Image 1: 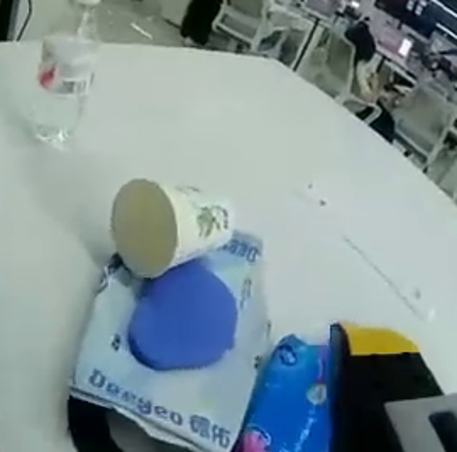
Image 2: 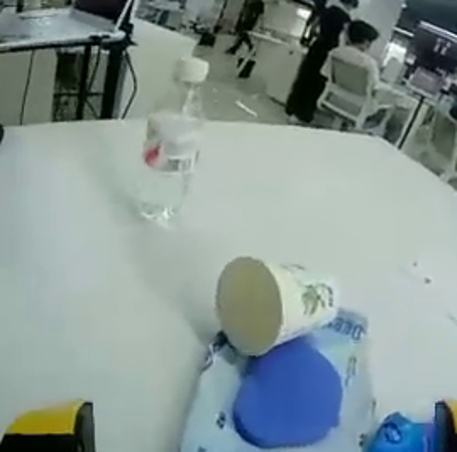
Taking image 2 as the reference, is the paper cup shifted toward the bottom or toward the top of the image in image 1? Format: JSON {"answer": "toward the top"}
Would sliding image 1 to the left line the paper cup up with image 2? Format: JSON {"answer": "no"}
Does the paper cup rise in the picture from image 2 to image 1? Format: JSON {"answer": "yes"}
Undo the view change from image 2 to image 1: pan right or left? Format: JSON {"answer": "left"}
